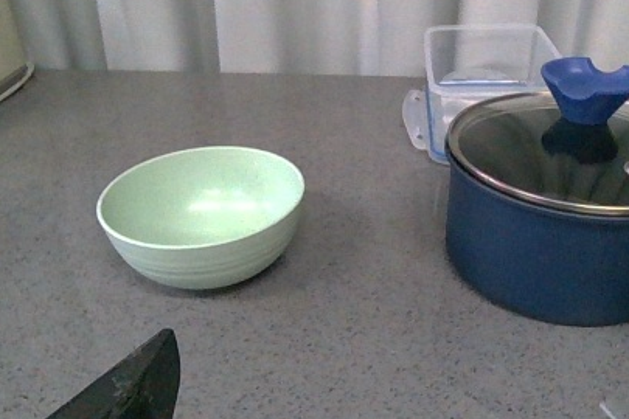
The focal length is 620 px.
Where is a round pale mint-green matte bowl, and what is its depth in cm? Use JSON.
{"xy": [205, 216], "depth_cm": 46.5}
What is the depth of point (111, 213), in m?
0.398
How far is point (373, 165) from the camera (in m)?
0.566
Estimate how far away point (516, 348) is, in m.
0.363
